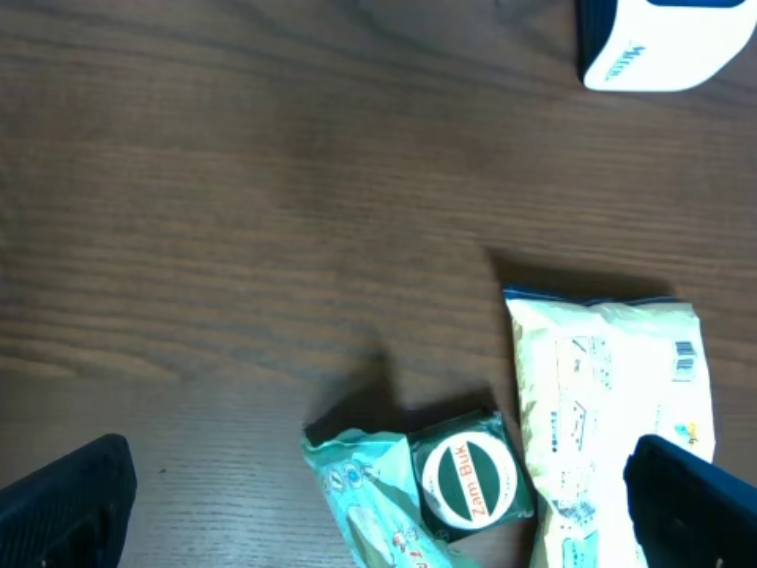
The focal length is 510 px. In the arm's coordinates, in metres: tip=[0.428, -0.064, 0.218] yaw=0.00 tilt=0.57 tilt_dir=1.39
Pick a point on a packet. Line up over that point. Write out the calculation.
Packet: at (612, 369)
Spot straight below the gripper: (332, 378)
Offset right in the image ≈ 0.149 m
Offset up in the image ≈ 0.008 m
Image right, in the arm's axes = (cos(yaw), sin(yaw)) = (cos(0.00), sin(0.00)) = (1.000, 0.000)
Image up, in the arm's axes = (-sin(yaw), cos(yaw)) = (0.000, 1.000)
Move = offset right × image right + offset up × image up = 0.149 × (1.000, 0.000) + 0.008 × (0.000, 1.000) = (0.149, 0.008) m
New position = tip + move = (0.428, -0.064) + (0.149, 0.008) = (0.577, -0.056) m
Length of the move = √(0.149² + 0.008²) = 0.149 m
Lined up before the move (within 0.02 m)? 0.149 ≥ 0.02, so no
